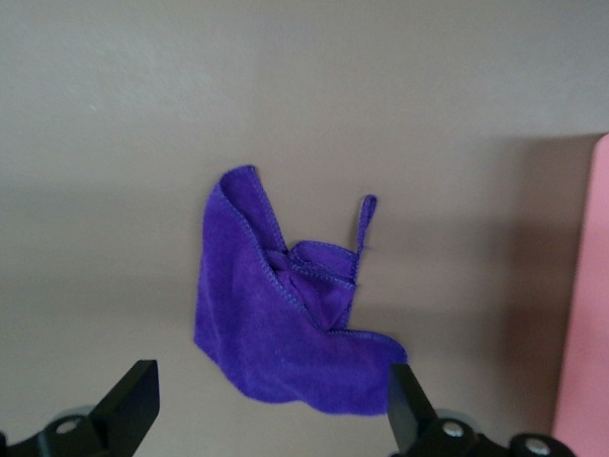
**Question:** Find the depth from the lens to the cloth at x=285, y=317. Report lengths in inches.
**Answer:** 11.7 inches

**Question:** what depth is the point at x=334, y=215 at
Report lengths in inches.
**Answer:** 11.8 inches

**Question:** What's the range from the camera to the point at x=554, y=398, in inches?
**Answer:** 12.7 inches

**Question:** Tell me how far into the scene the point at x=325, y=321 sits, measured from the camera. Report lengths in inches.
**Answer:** 12.1 inches

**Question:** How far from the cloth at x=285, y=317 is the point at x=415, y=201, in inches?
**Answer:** 5.2 inches

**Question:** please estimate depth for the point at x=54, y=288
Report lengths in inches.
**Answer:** 12.8 inches

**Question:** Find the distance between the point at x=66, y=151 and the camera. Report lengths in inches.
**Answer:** 11.8 inches

